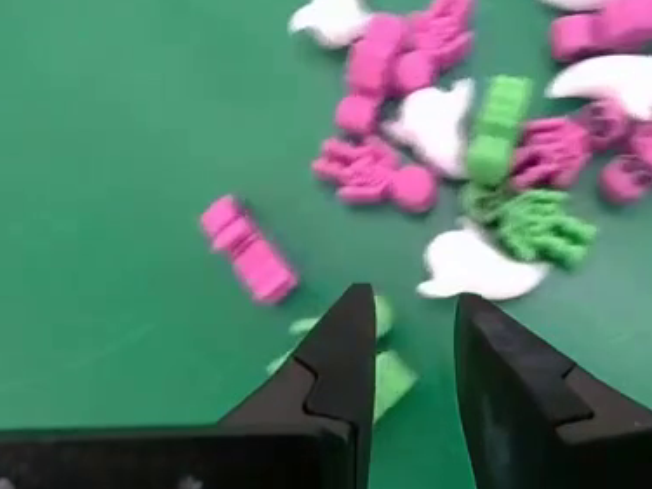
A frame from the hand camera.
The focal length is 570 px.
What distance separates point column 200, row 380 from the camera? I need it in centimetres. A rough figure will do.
Approx. 17 centimetres.
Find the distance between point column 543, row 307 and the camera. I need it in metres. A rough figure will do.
Approx. 0.15 metres.
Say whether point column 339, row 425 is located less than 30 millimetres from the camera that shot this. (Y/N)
N.
